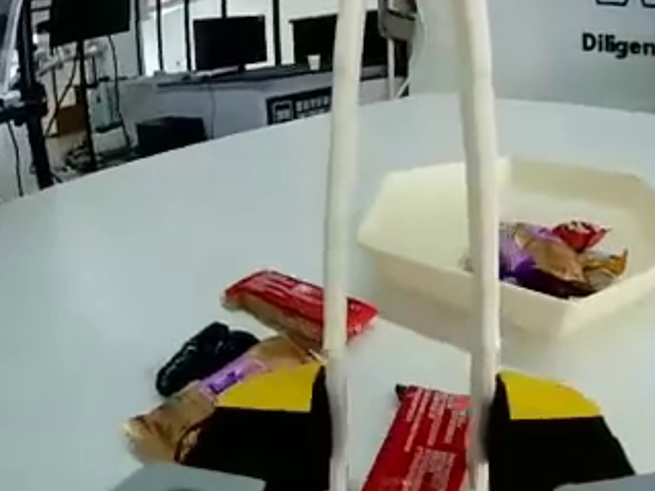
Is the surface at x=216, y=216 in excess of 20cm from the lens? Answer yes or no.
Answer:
yes
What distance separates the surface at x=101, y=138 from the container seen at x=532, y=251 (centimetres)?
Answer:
around 446.1cm
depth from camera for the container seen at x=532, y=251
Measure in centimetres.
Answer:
around 18.9cm
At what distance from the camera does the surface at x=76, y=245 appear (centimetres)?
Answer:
around 31.9cm
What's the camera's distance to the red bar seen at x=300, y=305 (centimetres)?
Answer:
around 19.9cm
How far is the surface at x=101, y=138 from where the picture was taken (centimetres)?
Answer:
around 382.7cm
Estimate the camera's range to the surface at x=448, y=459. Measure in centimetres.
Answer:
around 11.1cm
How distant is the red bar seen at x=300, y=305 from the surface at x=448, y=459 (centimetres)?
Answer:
around 10.5cm
